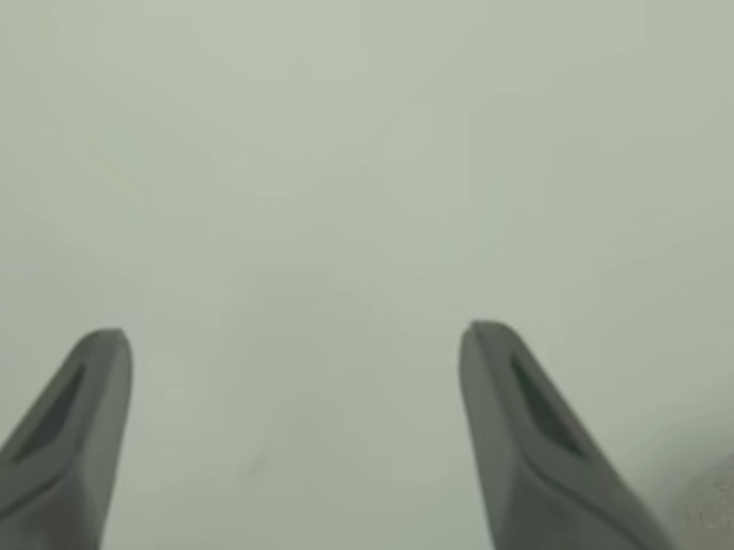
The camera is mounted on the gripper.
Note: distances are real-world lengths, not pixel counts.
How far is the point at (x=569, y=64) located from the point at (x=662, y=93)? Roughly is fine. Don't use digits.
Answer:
forty-six millimetres
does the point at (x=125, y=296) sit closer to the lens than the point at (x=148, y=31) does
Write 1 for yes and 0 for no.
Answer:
0
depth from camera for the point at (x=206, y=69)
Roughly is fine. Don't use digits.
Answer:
four hundred fifty-nine millimetres
